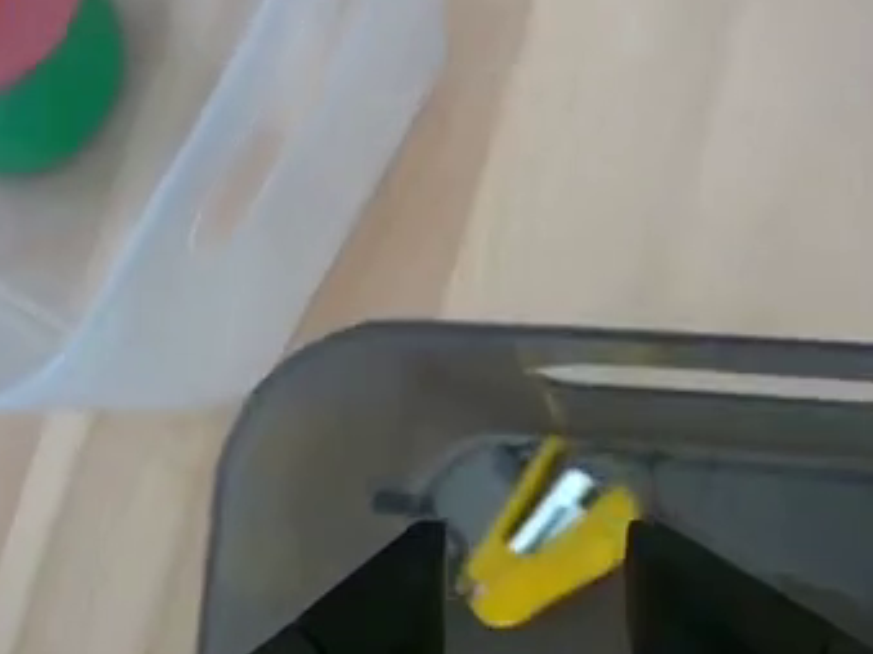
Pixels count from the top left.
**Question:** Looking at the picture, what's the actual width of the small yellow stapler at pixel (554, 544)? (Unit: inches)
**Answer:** I'd estimate 0.9 in.

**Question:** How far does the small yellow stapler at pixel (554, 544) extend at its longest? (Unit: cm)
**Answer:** That's around 3.7 cm.

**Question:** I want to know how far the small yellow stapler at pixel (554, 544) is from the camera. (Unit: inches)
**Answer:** It's about 6.8 in away.

